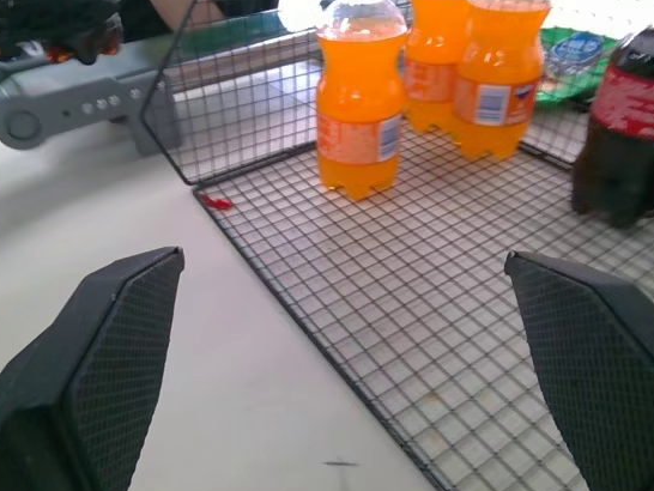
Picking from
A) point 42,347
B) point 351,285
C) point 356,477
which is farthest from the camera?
point 351,285

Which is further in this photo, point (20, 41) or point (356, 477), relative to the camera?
point (20, 41)

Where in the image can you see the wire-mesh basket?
(404, 310)

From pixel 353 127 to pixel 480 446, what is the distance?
0.676 feet

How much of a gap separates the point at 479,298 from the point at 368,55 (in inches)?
6.50

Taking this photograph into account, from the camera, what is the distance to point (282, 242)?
33.1 centimetres

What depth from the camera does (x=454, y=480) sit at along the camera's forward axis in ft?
0.67

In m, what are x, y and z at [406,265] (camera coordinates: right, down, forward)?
(0.051, 0.013, 0.308)

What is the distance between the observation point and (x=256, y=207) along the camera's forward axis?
1.196 ft

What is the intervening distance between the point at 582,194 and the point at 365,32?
0.583 ft

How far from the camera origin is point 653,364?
6.3 cm

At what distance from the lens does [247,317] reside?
276 millimetres

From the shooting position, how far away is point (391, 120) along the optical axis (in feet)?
1.07

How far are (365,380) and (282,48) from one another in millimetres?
348

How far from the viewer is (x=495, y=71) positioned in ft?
1.15

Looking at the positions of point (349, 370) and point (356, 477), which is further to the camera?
point (349, 370)

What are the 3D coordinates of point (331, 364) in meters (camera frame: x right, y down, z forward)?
(0.002, 0.063, 0.251)

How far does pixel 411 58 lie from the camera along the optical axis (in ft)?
1.28
